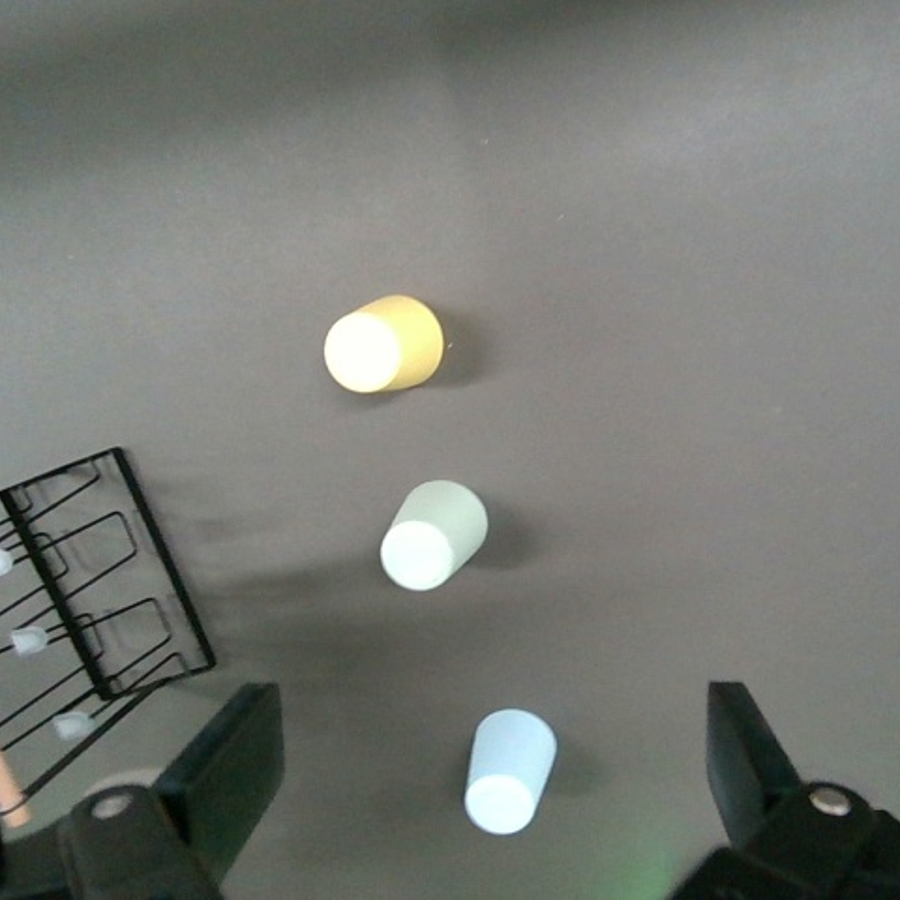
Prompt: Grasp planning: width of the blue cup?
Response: About 6.9 cm

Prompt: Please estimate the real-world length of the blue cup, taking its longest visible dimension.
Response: About 10.5 cm

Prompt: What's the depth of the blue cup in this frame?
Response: About 59.9 cm

